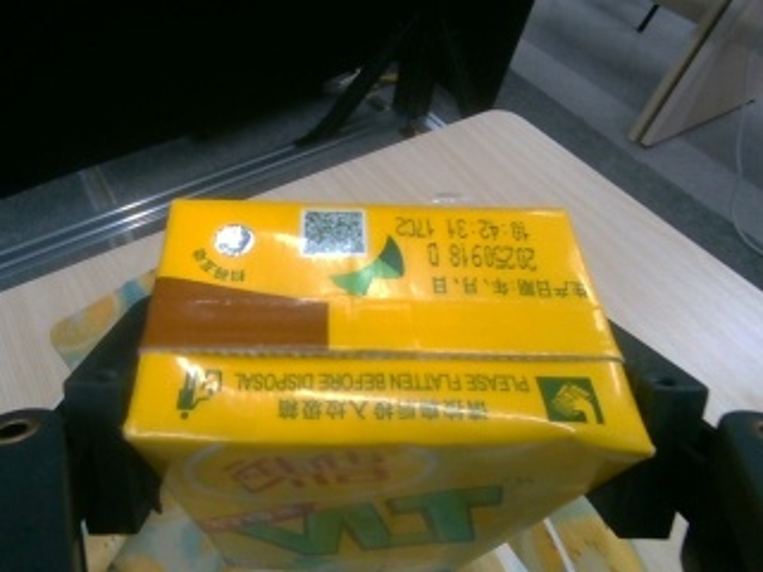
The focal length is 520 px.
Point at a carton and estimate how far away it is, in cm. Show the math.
Pixel: (382, 406)
Edge pixels: (138, 381), (629, 394)
Apparent size = √((629 − 138)² + (394 − 381)²) = 491 px
True size ≈ 6.3 cm
Depth = focal length × true size ÷ apparent size = 520 × 6.3 ÷ 491 = 6.7 cm
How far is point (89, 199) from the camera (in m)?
1.156
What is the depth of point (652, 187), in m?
1.405
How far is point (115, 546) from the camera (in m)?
0.216
